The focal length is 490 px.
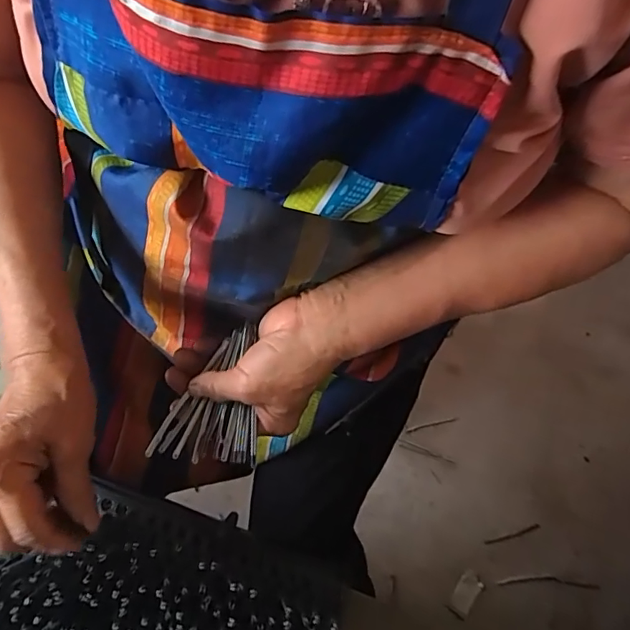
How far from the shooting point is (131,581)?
302mm

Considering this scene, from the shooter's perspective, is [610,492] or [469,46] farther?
[610,492]

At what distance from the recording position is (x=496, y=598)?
35.48 inches

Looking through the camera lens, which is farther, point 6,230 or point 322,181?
point 6,230

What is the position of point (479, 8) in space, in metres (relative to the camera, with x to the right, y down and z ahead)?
(0.054, -0.104, 0.172)

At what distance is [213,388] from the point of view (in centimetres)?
33.5

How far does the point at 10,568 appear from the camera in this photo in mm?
290

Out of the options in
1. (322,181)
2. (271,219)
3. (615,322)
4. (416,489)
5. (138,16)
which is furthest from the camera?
(615,322)

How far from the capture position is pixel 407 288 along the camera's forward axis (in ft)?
1.047

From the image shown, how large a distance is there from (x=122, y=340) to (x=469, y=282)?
317 mm

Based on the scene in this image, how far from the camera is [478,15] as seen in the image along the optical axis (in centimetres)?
17.4

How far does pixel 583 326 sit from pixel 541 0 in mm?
1033

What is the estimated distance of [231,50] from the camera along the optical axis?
0.549ft

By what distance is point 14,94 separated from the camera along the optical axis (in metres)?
0.302

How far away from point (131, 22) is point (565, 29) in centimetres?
14.9

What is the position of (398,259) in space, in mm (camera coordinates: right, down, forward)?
(51, -37, 331)

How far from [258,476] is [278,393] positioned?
27.5 cm

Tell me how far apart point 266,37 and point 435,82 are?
0.068 metres

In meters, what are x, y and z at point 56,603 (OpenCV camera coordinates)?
(-0.164, 0.181, 0.289)

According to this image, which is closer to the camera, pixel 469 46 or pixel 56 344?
pixel 469 46

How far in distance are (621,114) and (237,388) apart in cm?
24.6

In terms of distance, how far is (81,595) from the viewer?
292mm

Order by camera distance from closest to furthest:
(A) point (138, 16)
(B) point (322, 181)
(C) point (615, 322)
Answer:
(A) point (138, 16) → (B) point (322, 181) → (C) point (615, 322)
